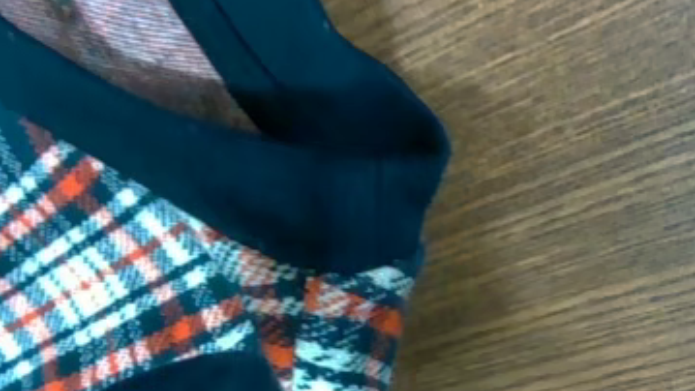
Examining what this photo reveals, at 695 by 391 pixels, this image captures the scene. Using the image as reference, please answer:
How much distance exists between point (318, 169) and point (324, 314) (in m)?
0.023

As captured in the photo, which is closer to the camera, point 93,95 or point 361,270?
point 361,270

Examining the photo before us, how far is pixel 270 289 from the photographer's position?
0.320ft

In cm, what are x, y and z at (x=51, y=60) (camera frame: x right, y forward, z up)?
(-5.7, 12.3, 2.6)

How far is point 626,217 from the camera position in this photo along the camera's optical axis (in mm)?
115

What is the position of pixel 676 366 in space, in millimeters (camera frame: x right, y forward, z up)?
(65, 120, -34)

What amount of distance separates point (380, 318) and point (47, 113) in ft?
0.254

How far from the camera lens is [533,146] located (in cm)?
11.6

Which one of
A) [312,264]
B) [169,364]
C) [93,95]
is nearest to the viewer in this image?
[312,264]

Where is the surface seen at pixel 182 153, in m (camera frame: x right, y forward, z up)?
(-0.029, 0.111, 0.007)

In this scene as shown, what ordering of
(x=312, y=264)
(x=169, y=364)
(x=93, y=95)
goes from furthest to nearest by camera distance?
1. (x=169, y=364)
2. (x=93, y=95)
3. (x=312, y=264)

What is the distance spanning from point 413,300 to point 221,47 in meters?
0.063

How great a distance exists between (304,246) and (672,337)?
2.95 inches

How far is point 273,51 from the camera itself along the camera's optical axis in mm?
116

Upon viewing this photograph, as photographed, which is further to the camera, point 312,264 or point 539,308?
point 539,308

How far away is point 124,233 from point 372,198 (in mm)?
61

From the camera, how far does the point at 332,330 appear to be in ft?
0.322

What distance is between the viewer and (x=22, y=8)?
0.127 metres

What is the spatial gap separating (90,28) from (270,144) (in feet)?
0.159

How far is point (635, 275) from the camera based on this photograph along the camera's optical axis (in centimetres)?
11.8

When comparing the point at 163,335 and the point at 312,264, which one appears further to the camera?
the point at 163,335

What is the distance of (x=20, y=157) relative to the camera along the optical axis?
13.2 centimetres

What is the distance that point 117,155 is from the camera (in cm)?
12.0
